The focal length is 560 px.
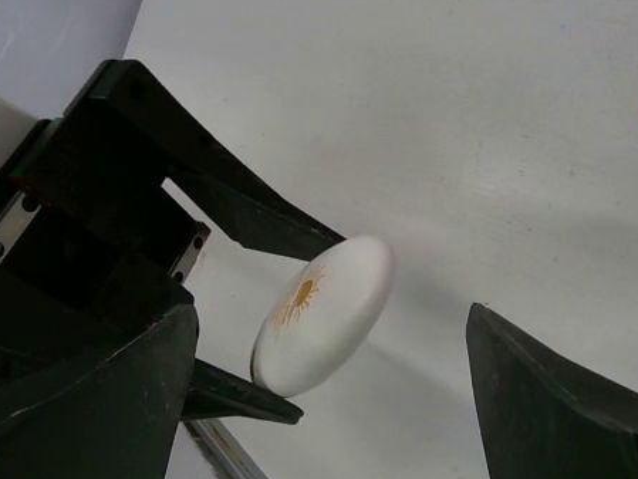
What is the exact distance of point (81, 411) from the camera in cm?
8.8

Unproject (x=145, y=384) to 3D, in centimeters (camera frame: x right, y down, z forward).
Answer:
(-3.5, 2.9, 11.3)

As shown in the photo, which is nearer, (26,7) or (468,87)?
(468,87)

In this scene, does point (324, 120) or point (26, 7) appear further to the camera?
point (26, 7)

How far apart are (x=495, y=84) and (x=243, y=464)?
0.346 meters

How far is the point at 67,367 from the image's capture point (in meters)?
0.099

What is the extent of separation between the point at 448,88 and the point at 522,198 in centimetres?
10.2

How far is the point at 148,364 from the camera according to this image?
0.115 m

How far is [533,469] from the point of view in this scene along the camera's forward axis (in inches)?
3.61

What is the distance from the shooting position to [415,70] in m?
0.402

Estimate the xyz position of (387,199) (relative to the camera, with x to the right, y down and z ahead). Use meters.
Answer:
(0.049, -0.028, 0.396)

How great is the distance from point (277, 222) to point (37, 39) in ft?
2.435

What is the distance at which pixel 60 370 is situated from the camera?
99 mm

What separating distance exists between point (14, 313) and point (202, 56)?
534 mm

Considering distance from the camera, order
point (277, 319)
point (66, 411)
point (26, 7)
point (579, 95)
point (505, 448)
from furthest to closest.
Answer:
point (26, 7) > point (579, 95) > point (277, 319) > point (505, 448) > point (66, 411)

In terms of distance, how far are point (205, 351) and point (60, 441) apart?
457 mm

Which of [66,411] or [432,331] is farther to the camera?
[432,331]

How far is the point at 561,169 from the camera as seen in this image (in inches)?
11.91

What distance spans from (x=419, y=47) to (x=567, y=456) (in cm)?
37.0

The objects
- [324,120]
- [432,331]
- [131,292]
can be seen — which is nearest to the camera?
[131,292]

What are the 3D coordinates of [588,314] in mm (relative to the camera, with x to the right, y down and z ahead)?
(138, 38, 275)

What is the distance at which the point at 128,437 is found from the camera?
105 mm

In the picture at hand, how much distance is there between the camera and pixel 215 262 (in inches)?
21.53
